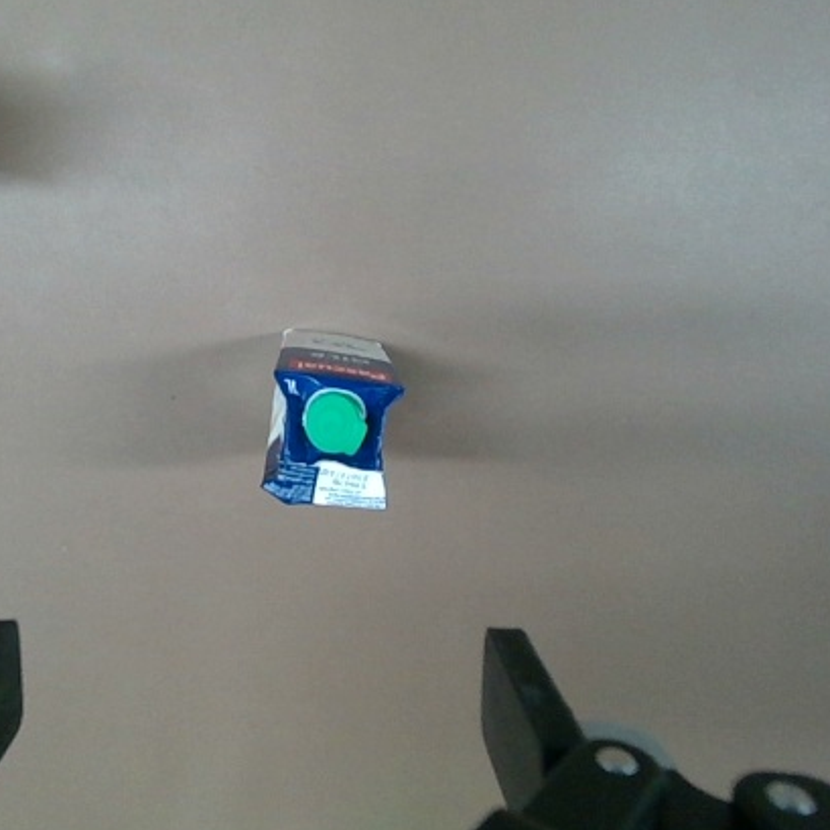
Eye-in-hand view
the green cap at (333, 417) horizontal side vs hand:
right
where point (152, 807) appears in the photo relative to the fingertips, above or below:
below
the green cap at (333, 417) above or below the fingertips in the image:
above
